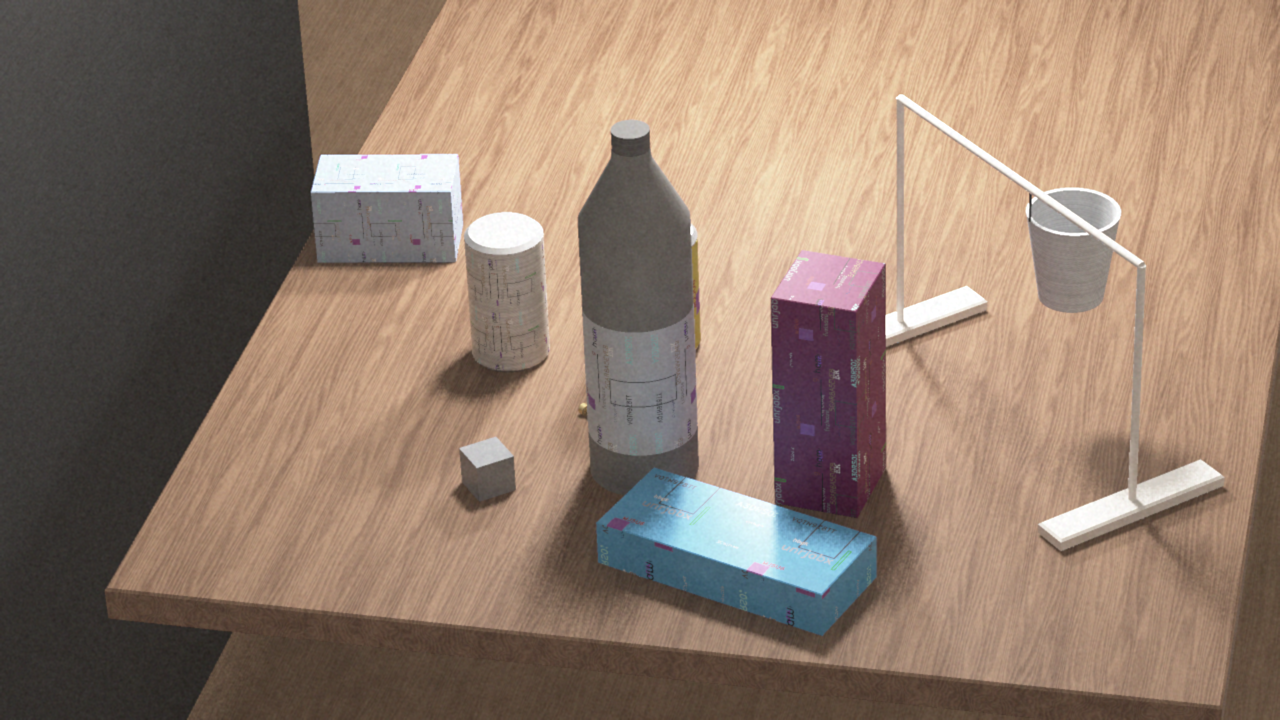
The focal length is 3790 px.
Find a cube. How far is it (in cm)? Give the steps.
Pixel: (487, 469)
Edge pixels: (479, 442), (496, 495)
Size in pixels = √((496 − 479)² + (495 − 442)²) = 56 px
True size ≈ 4.4 cm
Depth = focal length × true size ÷ size in pixels = 3790 × 4.4 ÷ 56 = 297.8 cm
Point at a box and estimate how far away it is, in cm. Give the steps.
Pixel: (387, 208)
Edge pixels: (312, 209), (461, 209)
Size in pixels = 461 − 312 = 149 px
True size ≈ 13.0 cm
Depth = focal length × true size ÷ size in pixels = 3790 × 13.0 ÷ 149 = 330.7 cm
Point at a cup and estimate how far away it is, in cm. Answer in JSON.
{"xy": [1072, 249], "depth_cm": 297.0}
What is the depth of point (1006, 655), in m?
2.83
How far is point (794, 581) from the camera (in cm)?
285.4
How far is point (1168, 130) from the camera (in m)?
3.50
